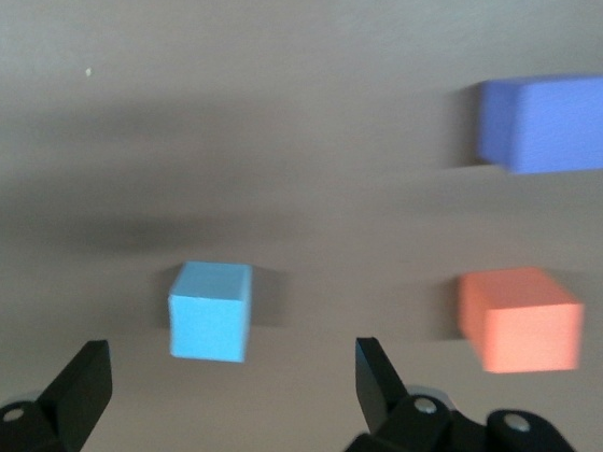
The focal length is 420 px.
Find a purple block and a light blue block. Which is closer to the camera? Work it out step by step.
Purple block: pixel (544, 125), depth ≈ 26.9 cm
Light blue block: pixel (210, 312), depth ≈ 32.0 cm
Depths: 26.9 < 32.0
Closer: purple block
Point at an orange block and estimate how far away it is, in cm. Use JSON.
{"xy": [516, 319], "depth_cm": 31.9}
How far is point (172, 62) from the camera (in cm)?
33.3
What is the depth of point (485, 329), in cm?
33.1
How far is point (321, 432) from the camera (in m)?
0.437
